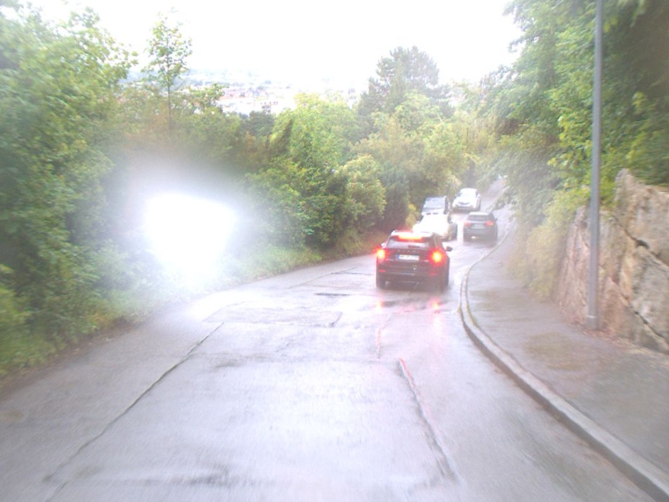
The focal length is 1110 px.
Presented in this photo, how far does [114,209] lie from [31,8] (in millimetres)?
4277

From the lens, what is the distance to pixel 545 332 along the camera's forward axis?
15450 millimetres

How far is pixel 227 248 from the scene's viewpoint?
29.2m

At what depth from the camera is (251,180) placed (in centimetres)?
3509

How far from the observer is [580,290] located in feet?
60.8

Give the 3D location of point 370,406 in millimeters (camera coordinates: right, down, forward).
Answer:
(321, 1323, 9922)

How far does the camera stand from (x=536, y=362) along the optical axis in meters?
12.4

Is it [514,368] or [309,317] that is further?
[309,317]

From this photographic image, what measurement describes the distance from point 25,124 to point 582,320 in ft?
27.0

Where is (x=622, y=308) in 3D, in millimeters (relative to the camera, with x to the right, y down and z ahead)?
(3750, 718, 14467)

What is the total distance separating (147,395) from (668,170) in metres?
7.42

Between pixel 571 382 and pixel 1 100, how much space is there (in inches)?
289

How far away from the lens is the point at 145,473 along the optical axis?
22.8ft

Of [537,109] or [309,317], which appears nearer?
[309,317]

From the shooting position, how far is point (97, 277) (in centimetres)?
1666

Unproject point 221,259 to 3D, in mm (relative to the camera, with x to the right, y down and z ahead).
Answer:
(-2911, 212, 28346)

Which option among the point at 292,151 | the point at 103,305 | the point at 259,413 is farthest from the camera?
the point at 292,151

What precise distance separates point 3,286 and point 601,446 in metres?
6.37

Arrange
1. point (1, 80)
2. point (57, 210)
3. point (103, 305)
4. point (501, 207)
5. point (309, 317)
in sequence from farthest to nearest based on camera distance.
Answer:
1. point (501, 207)
2. point (309, 317)
3. point (103, 305)
4. point (57, 210)
5. point (1, 80)

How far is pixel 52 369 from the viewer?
12.4 metres

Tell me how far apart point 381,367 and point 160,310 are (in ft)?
27.8

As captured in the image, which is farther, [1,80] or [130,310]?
[130,310]

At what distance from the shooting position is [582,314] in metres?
17.8
